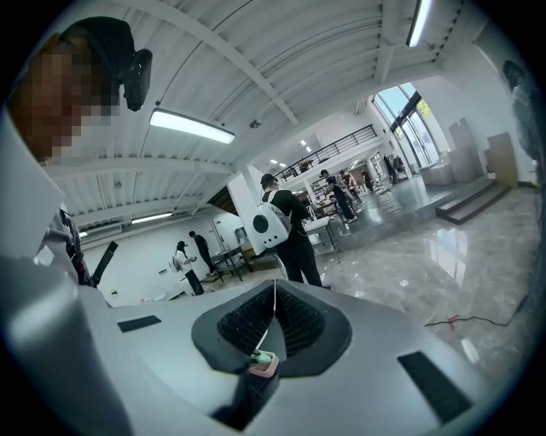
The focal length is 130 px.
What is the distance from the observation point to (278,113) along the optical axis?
1.958 m

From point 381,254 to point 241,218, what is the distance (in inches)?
128.69

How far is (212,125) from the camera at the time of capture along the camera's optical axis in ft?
4.459

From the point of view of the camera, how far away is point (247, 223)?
142.63 inches

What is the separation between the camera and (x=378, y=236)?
206.5cm

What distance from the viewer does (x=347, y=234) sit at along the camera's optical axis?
94.27 inches

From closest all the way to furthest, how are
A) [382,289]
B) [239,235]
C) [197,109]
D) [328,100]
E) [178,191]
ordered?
[382,289] → [197,109] → [328,100] → [178,191] → [239,235]

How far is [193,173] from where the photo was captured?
2.613 metres

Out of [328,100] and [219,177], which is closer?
[328,100]

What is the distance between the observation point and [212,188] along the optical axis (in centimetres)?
355.4

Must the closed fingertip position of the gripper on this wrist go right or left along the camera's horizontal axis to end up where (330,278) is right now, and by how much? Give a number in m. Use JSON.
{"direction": "right", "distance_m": 0.892}

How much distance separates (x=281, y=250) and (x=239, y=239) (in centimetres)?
352.3

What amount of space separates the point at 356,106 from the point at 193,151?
7298 mm

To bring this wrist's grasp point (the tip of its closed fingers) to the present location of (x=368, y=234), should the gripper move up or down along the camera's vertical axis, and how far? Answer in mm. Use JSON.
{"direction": "down", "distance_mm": 295}

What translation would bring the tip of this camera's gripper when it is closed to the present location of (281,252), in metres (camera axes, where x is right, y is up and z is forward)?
(0.086, -0.344, 1.286)

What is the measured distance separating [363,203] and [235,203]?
4.365 m

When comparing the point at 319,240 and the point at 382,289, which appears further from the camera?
the point at 319,240

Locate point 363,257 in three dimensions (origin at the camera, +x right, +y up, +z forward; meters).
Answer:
(1.494, -0.684, 1.845)

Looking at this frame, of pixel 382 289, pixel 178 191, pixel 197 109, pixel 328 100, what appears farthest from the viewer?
pixel 178 191

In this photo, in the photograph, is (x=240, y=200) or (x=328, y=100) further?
(x=240, y=200)

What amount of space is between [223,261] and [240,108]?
175.85 inches

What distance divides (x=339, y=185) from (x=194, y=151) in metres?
3.244

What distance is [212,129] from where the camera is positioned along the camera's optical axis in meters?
1.388

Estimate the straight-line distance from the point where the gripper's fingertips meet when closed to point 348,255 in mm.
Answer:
2571

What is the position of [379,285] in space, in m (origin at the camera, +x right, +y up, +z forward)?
(1.244, -0.820, 1.168)

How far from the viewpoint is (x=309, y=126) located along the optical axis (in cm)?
216.1

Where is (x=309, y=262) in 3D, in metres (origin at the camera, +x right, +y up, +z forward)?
(0.381, -0.499, 1.324)
